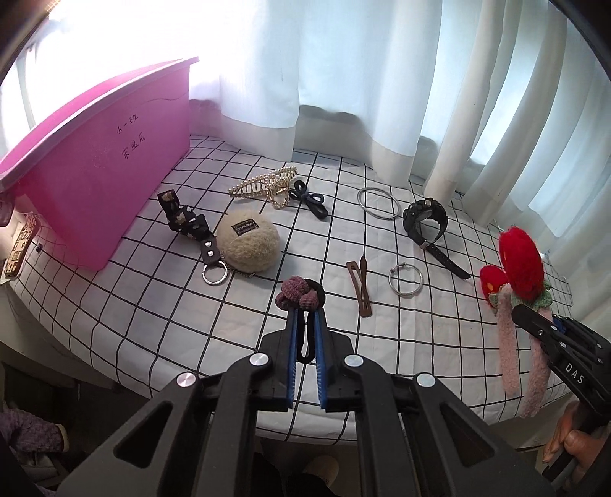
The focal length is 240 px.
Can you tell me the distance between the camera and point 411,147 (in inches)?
12.67

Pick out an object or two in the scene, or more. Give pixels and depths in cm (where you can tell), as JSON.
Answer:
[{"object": "pink storage box", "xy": [96, 161]}, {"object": "large silver bangle", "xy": [376, 203]}, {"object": "studded key strap", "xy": [187, 224], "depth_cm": 25.1}, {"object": "brown hair clip", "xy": [361, 287], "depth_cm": 26.1}, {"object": "small silver bangle", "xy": [406, 281]}, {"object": "black watch", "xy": [426, 216], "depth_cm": 31.8}]

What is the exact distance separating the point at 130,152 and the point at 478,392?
0.52 metres

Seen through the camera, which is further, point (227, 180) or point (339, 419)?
point (227, 180)

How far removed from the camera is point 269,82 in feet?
0.88

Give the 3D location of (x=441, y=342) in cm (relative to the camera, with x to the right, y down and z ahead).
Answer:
(16.0, 10.3, 23.1)

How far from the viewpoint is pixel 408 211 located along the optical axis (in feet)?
1.00

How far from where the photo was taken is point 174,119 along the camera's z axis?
28.4 centimetres

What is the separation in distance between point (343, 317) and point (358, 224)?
0.14 m

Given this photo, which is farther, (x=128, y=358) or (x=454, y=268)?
(x=454, y=268)

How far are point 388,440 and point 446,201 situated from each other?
1.339 ft

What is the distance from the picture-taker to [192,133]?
422mm

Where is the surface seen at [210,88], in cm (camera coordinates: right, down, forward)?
(-18.6, -32.4, 34.1)

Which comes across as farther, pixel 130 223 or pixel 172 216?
pixel 130 223

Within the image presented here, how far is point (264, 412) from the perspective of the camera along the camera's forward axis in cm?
17.3

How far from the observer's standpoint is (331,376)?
0.236 feet

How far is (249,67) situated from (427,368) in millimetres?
451

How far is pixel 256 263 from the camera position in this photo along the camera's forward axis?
0.23 m
